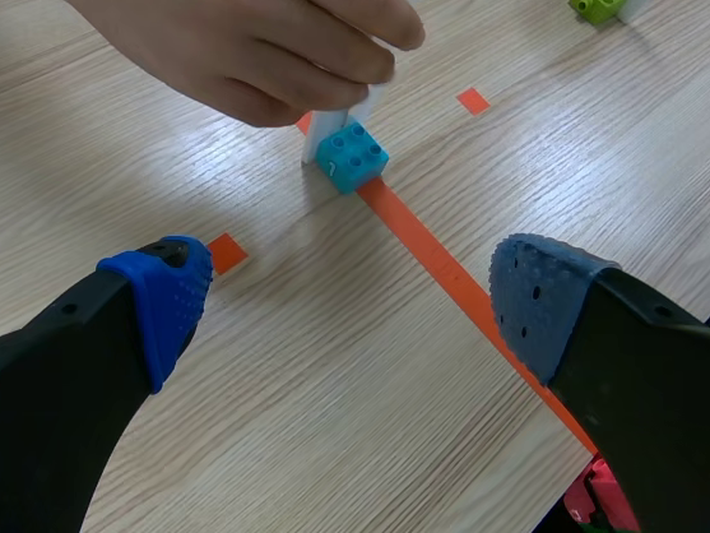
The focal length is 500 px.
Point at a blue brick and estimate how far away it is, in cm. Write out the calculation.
Position in the image: (351, 157)
Edges: (333, 135), (370, 181)
Size in the image = √((370 − 333)² + (181 − 135)²) = 59 px
Real size ≈ 3.6 cm
Depth = focal length × real size / size in the image = 500 × 3.6 / 59 = 30.5 cm
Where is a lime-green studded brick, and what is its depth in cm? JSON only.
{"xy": [597, 0], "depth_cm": 40.0}
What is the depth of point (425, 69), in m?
0.36
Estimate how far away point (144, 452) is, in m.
0.23
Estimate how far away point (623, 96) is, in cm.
38.0
